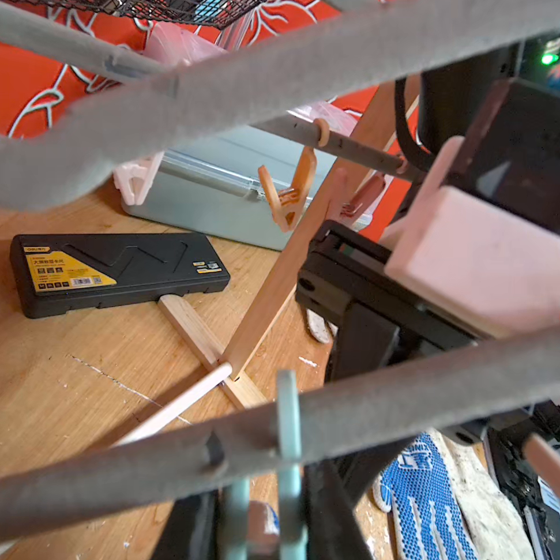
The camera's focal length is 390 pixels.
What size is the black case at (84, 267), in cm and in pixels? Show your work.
Physical size: about 24.7 cm
Opposite edges: (15, 278), (214, 249)
Size in the image = sqrt((214 - 15)^2 + (278 - 249)^2) = 201 px
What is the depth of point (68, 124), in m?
0.065
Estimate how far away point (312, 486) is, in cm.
7.7
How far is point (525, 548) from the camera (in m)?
0.465
